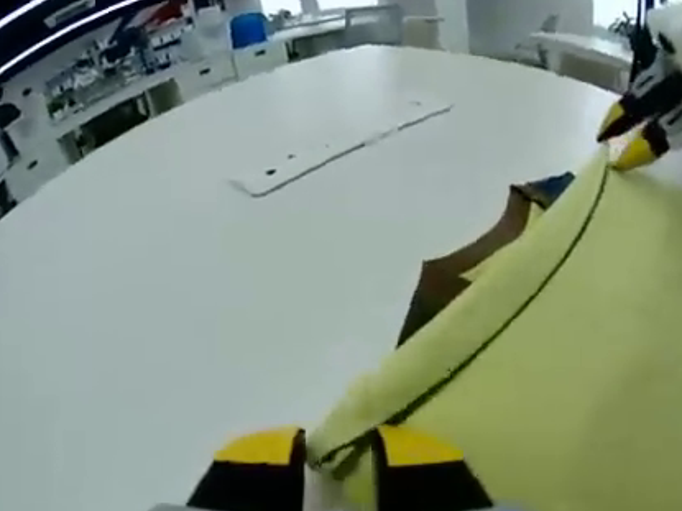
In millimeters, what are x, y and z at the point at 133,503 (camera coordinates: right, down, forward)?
(-100, 116, 112)

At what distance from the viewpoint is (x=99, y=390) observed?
0.539ft

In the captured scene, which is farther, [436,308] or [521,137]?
[521,137]

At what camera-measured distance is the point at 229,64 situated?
193.3cm

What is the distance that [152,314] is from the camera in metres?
0.208

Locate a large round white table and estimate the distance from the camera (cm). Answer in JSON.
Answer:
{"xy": [124, 342], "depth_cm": 19.2}

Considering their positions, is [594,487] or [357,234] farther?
[357,234]

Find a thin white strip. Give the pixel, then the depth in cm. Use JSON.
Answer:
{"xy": [337, 148], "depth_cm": 34.9}

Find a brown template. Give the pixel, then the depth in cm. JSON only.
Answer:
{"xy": [451, 281], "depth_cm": 18.6}

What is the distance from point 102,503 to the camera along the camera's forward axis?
0.110m

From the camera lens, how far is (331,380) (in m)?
0.156

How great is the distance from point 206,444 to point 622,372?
0.686 ft

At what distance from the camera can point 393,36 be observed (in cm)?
226.4

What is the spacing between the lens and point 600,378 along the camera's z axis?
0.125 metres

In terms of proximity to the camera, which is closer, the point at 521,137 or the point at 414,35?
the point at 521,137

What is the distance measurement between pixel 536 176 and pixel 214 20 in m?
2.410

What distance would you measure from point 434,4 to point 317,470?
14.805 feet

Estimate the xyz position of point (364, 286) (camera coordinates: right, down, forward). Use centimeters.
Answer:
(1.3, 1.8, 19.9)

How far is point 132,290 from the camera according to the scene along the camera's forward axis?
231mm

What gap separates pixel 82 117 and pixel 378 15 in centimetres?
221.3

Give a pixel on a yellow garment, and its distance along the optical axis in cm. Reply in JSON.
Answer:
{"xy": [617, 359], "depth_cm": 13.0}
